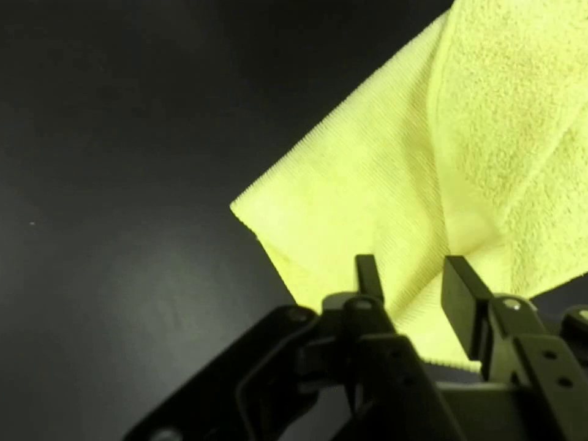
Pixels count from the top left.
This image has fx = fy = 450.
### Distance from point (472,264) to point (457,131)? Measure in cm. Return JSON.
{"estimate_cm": 6.9}

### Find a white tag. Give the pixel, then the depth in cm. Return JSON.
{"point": null, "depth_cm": null}

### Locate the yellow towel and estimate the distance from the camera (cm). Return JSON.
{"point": [499, 166], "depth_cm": 22.4}

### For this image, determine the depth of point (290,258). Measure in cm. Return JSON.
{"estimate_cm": 26.0}

